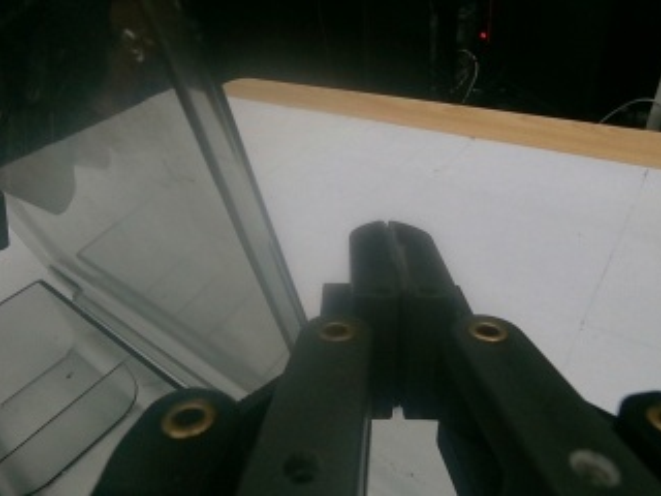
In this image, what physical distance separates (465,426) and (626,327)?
0.165m

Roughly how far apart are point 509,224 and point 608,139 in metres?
0.160

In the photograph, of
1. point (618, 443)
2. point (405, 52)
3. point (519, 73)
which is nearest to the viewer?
point (618, 443)

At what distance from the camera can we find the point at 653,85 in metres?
1.280

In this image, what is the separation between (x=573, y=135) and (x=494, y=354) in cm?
35.2

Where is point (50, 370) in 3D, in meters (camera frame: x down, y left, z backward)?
(0.061, 0.138, -0.227)

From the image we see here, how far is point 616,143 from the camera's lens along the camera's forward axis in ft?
1.096

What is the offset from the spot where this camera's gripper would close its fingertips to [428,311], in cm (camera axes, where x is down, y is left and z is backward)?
(0.2, -0.3, 3.4)

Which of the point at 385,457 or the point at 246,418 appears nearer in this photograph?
the point at 246,418

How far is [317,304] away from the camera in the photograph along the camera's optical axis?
0.232 m

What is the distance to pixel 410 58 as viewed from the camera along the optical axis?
4.719ft

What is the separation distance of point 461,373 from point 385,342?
0.018m

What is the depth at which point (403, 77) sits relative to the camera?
4.746 feet

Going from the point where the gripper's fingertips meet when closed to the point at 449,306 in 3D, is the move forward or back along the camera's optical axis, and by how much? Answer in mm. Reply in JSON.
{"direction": "back", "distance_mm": 34}

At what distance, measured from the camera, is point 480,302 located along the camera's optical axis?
0.215 meters

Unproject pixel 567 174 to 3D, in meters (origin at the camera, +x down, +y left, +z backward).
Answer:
(-0.048, -0.155, -0.287)

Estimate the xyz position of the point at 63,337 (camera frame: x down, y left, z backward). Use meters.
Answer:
(0.045, 0.134, -0.230)

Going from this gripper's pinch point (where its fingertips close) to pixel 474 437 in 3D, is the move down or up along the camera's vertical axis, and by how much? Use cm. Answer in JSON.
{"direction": "down", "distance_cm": 1.9}

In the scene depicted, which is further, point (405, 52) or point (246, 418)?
point (405, 52)

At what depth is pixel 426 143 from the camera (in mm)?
349

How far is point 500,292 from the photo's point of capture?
0.715 feet

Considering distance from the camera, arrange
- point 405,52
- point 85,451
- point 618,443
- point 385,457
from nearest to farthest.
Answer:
point 618,443, point 385,457, point 85,451, point 405,52

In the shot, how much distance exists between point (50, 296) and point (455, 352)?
20.8cm

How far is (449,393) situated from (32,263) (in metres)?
0.318

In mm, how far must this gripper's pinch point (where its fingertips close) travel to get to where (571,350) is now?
121

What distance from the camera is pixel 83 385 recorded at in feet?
0.705

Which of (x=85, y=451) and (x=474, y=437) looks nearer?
(x=474, y=437)
